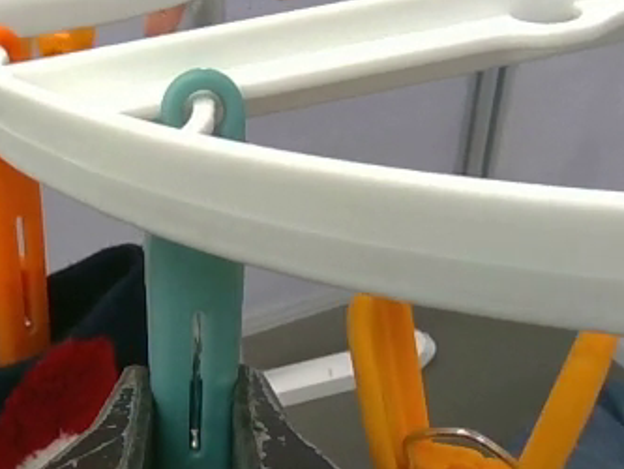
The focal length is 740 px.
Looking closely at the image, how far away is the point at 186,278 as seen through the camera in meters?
0.111

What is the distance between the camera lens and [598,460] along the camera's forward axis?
51.6 centimetres

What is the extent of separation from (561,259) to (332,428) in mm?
559

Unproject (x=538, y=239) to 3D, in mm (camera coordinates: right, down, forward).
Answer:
(23, 1, 78)

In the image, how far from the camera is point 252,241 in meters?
0.092

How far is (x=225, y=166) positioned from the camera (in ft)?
0.298

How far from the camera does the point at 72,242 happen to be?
649 millimetres

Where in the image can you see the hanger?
(407, 231)

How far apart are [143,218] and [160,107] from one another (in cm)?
1.9

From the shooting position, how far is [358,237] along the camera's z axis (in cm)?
8.4

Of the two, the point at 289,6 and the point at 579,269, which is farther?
the point at 289,6

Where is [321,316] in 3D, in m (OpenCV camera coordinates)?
(0.008, 0.082, 0.738)

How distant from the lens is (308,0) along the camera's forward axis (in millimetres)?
645

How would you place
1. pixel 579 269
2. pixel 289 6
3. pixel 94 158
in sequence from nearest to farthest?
pixel 579 269 → pixel 94 158 → pixel 289 6

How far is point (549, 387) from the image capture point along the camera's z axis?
665mm

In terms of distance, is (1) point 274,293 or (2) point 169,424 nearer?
(2) point 169,424

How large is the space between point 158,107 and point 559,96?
2.227 ft

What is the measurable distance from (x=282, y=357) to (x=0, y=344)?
0.525m
